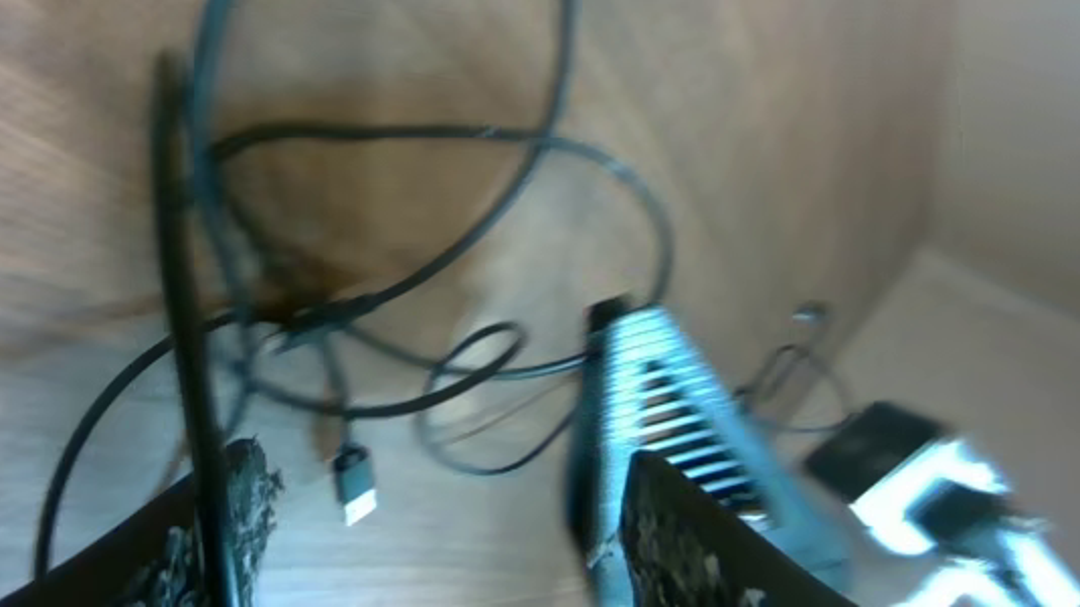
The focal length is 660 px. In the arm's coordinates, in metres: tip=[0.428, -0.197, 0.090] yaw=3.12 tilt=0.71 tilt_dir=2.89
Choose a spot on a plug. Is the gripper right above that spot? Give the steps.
Plug: pixel (352, 466)
Where the gripper would land: (184, 198)
Gap right in the image ≈ 0.037 m
Gap up in the image ≈ -0.136 m
Image right, in the arm's axes = (cos(yaw), sin(yaw)) = (cos(3.12), sin(3.12)) = (-1.000, 0.022)
Image up, in the arm's axes = (-sin(yaw), cos(yaw)) = (-0.022, -1.000)
Move = gap right × image right + gap up × image up = 0.037 × (-1.000, 0.022) + (-0.136) × (-0.022, -1.000) = (-0.034, 0.137) m
Goal = tip + move = (0.428, -0.197) + (-0.034, 0.137) = (0.394, -0.060) m
Length of the move = √((-0.034)² + 0.137²) = 0.141 m
Lined up (within 0.02 m)? 0.141 ≥ 0.02, so no
